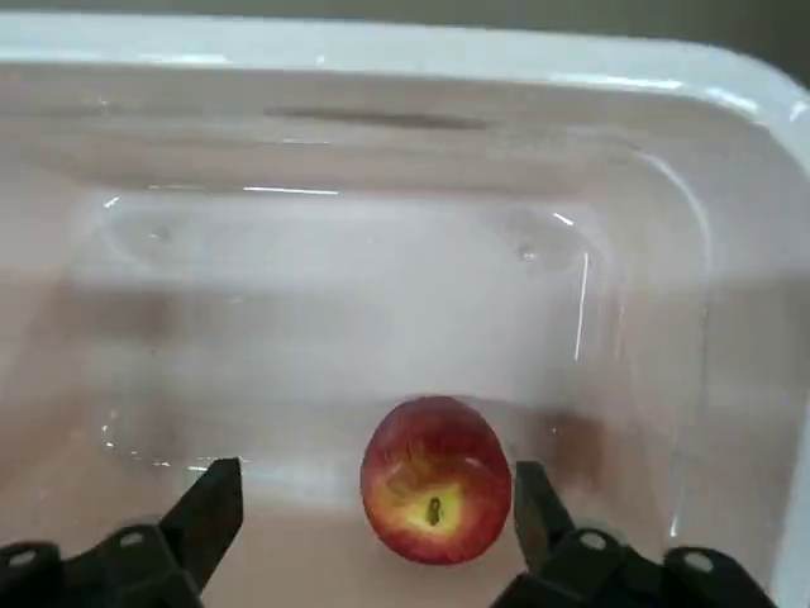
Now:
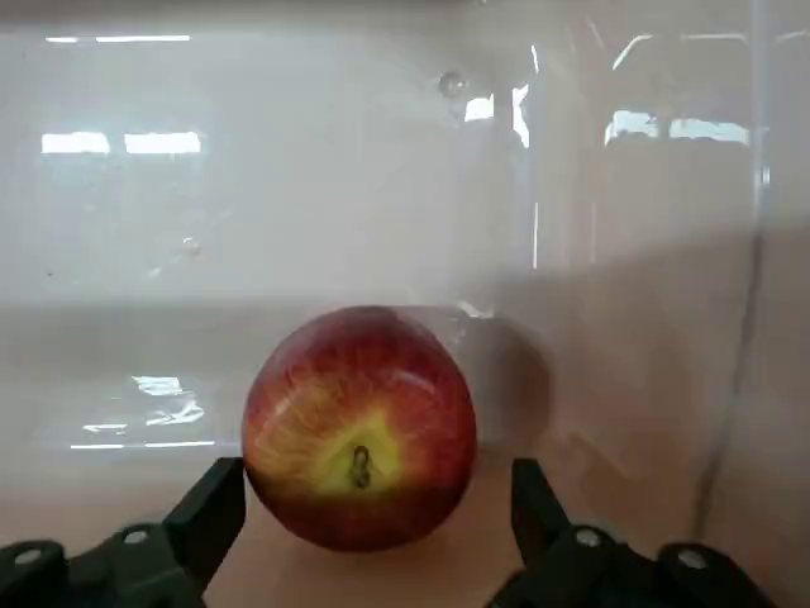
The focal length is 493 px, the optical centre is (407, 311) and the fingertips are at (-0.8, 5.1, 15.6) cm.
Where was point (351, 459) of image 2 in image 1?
[428, 505]
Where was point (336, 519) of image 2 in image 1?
[416, 543]
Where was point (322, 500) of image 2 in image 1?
[409, 531]
